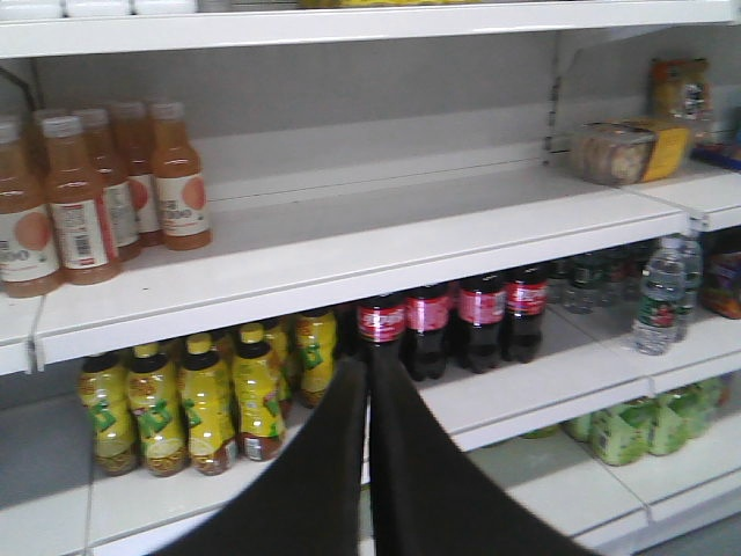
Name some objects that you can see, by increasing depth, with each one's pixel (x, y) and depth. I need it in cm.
orange juice bottle: [74, 188], 66.8 cm
orange juice bottle: [97, 136], 70.7 cm
yellow bottle: [152, 386], 75.6 cm
yellow bottle: [102, 379], 76.2 cm
orange juice bottle: [176, 166], 76.7 cm
orange juice bottle: [131, 125], 77.4 cm
yellow bottle: [255, 370], 77.7 cm
yellow bottle: [212, 445], 79.0 cm
yellow bottle: [274, 335], 82.4 cm
yellow bottle: [316, 333], 88.4 cm
dark soda bottle: [381, 319], 91.9 cm
dark soda bottle: [482, 298], 95.6 cm
dark soda bottle: [424, 356], 97.7 cm
clear water bottle: [690, 250], 99.5 cm
clear water bottle: [662, 282], 100.5 cm
dark soda bottle: [521, 336], 101.5 cm
clear water bottle: [616, 257], 118.0 cm
clear water bottle: [559, 268], 118.7 cm
clear water bottle: [582, 291], 119.3 cm

